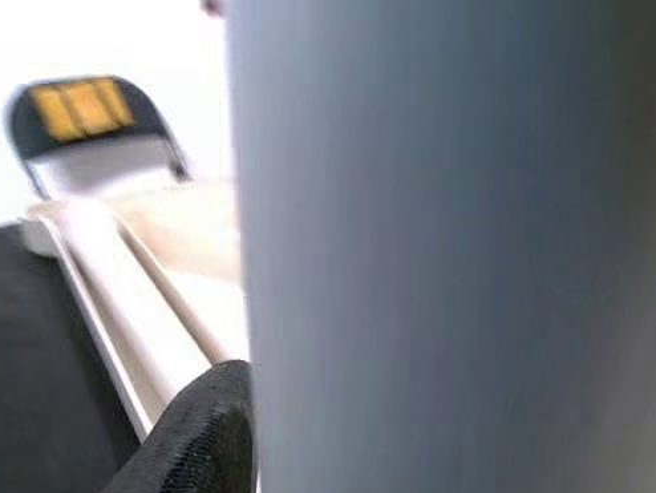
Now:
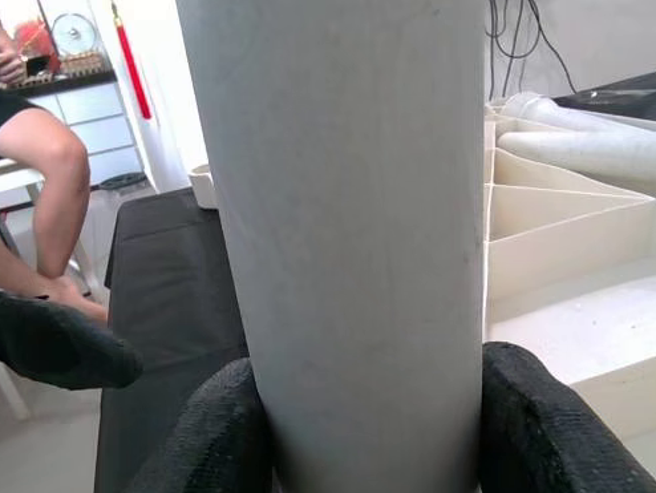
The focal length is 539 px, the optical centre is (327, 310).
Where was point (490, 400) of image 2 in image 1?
on the gripper
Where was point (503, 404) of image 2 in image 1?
on the gripper
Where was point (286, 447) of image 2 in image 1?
on the gripper
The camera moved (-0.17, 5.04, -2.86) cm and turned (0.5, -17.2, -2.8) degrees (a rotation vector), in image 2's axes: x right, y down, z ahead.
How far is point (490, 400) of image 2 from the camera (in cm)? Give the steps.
In image 1: it moves with the camera, so can't triangulate
Depth ≈ 7.8 cm
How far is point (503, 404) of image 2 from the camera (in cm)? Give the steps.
In image 1: it moves with the camera, so can't triangulate
Depth ≈ 7.5 cm
